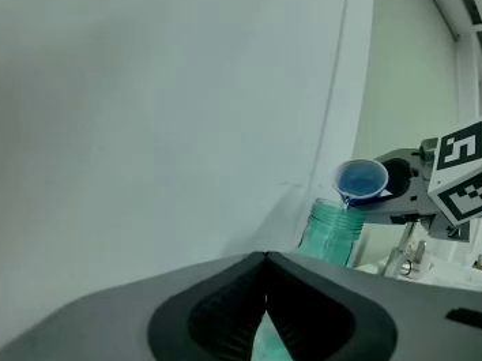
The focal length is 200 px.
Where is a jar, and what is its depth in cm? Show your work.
Pixel: (334, 230)
Edge pixels: (306, 225), (356, 240)
Size in the image = √((356 − 306)² + (240 − 225)²) = 52 px
Real size ≈ 5.7 cm
Distance from the camera = focal length × real size / size in the image = 200 × 5.7 / 52 = 21.9 cm
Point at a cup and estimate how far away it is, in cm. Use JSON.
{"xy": [362, 179], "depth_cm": 27.6}
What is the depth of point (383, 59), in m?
0.688
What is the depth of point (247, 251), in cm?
30.1
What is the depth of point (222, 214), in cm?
27.8
